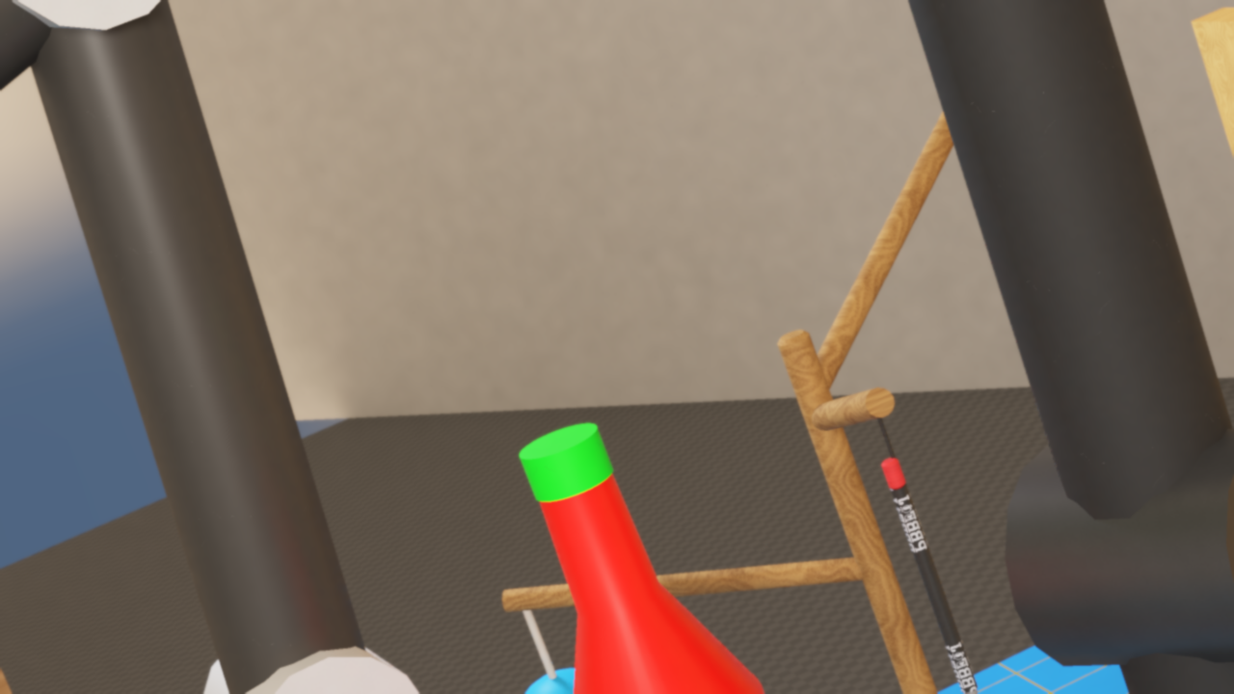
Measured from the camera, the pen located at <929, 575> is 1.07 metres away.
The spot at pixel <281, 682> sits 1.02 metres from the camera.
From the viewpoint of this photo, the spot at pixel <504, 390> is 5.20 metres away.
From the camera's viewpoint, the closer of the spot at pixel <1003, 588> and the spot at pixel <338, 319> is the spot at pixel <1003, 588>.
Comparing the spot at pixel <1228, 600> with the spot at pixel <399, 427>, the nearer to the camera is the spot at pixel <1228, 600>.
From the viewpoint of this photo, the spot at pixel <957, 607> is 3.35 metres away.
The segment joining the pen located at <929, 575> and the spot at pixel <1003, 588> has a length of 2.33 metres.
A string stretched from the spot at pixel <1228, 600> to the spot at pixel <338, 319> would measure 4.70 metres.
